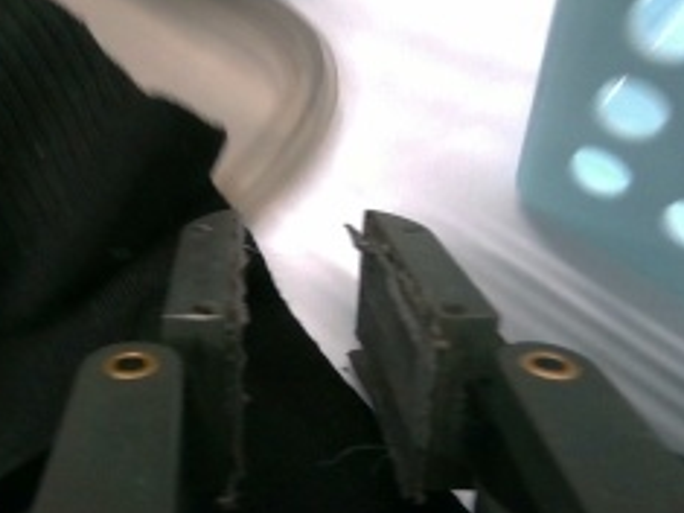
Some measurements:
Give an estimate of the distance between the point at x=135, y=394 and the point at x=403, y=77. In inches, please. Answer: About 4.1 inches.
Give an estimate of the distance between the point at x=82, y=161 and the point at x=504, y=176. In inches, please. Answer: About 3.2 inches.
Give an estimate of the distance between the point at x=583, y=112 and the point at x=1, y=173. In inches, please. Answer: About 3.7 inches.
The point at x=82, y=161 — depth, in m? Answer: About 0.094 metres.
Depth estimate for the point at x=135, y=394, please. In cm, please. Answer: About 6.0 centimetres.
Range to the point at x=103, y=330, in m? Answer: About 0.092 metres.
